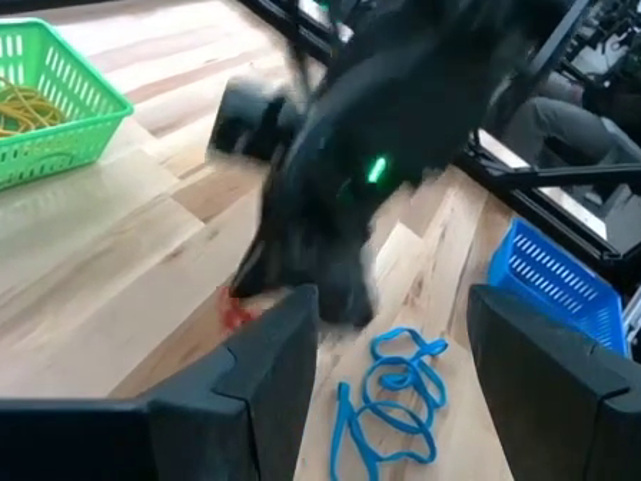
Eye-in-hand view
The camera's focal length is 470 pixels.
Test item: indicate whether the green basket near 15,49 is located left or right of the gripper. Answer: Left
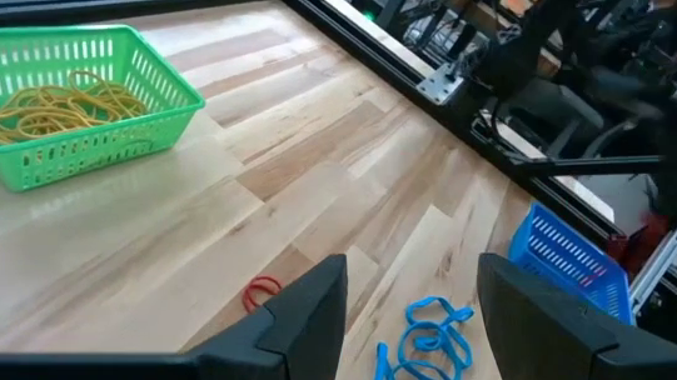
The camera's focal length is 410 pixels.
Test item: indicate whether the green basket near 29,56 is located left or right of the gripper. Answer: Left
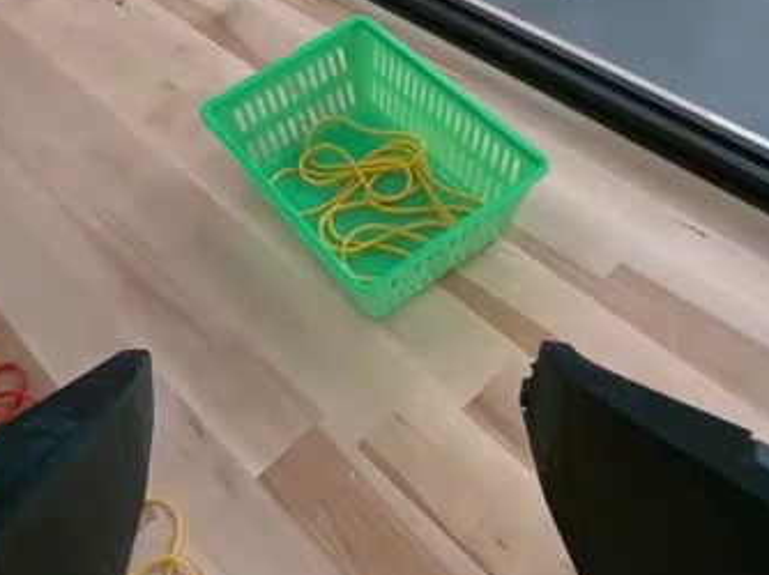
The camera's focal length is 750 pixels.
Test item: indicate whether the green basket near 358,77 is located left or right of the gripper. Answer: Right
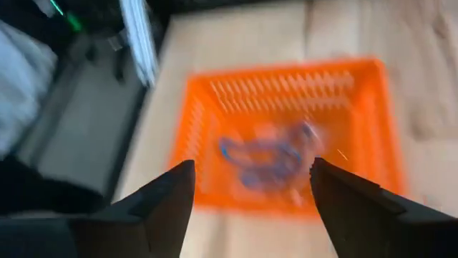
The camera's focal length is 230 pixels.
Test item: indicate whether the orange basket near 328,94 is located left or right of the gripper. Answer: Right
